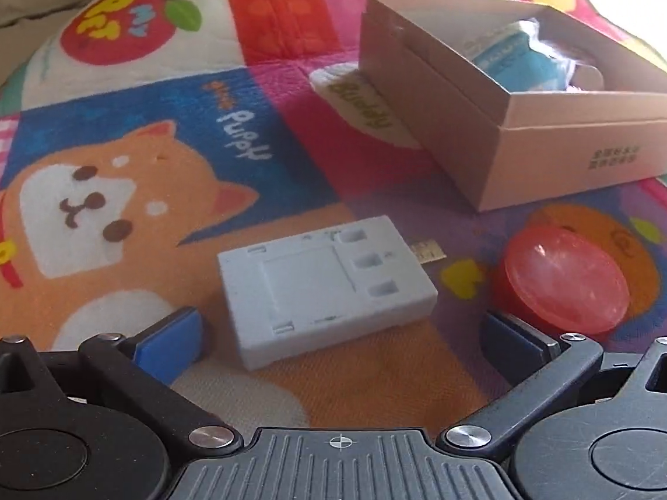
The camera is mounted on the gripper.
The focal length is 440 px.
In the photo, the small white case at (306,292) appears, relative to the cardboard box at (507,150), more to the left.
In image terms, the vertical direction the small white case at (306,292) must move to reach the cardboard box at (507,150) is up.
